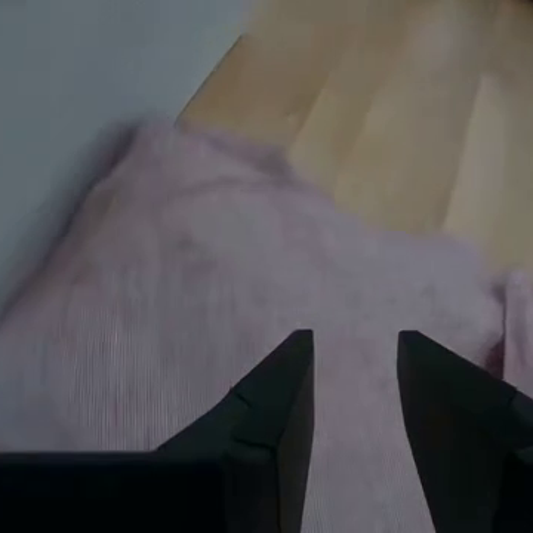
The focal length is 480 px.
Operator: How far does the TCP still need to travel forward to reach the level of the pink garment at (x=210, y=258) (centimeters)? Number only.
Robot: 7.3
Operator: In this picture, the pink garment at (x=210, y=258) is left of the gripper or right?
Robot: left
